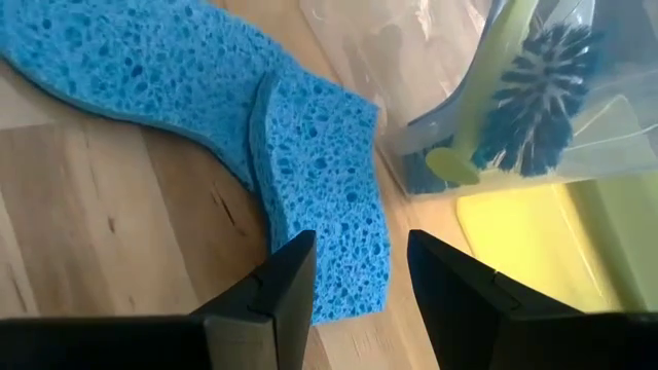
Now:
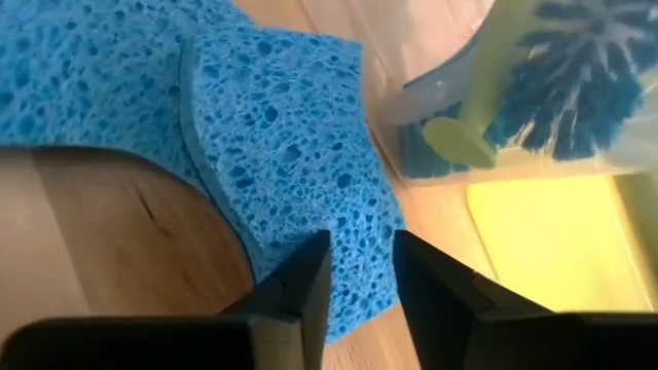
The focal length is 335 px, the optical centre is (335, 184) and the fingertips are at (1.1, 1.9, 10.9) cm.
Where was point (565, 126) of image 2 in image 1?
[527, 153]
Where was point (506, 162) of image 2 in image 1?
[487, 180]
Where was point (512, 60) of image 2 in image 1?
[487, 108]
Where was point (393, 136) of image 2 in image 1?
[400, 162]
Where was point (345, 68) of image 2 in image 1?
[365, 120]
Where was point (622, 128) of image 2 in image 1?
[562, 154]
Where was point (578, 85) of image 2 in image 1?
[533, 125]
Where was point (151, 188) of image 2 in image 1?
[228, 195]
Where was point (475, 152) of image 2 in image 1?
[465, 173]
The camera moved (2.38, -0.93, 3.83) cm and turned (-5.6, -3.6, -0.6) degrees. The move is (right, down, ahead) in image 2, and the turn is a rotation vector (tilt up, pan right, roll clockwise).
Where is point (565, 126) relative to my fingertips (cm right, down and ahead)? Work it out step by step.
Match in image 1: (527, 153)
Lens distortion: small
Without the rotation = (527, 153) rotated by (5.6, 3.6, 0.6) degrees = (560, 120)
Disparity in y = 120 − 126 = -6 px, too small to triangulate
Estimated depth ≈ 10.5 cm
Right of the camera = (x − centre x) × depth ÷ focal length = (565 − 335) × 10.5 ÷ 335 = 7.2 cm
Down from the camera = (y − centre y) × depth ÷ focal length = (126 − 184) × 10.5 ÷ 335 = -1.8 cm
From the fingertips = (right, down, depth) − fingertips = (7.2, -1.8, 10.5) − (1.1, 1.9, 10.9) = (6.1, -3.7, -0.4) cm
Between the fingers? no
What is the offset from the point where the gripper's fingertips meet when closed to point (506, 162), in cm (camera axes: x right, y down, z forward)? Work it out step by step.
Match in image 1: (487, 180)
Lens distortion: small
Without the rotation = (487, 180) rotated by (5.6, 3.6, 0.6) degrees = (514, 148)
Disparity in y = 148 − 162 = -14 px
Pixels from centre = 148 − 184 = -36 px
Depth = (focal length × move down − pixels from centre × move ahead) ÷ disparity = (335 × (-0.93) − (-36) × 3.83) ÷ (-14) = (-311.55 − (-137.88)) ÷ (-14) = -173.67 ÷ (-14) = 12.4 cm
Right of the camera = (x − centre x) × depth ÷ focal length = (506 − 335) × 12.4 ÷ 335 = 6.3 cm
Down from the camera = (y − centre y) × depth ÷ focal length = (162 − 184) × 12.4 ÷ 335 = -0.8 cm
From the fingertips = (right, down, depth) − fingertips = (6.3, -0.8, 12.4) − (1.1, 1.9, 10.9) = (5.2, -2.7, 1.5) cm
Between the fingers? no
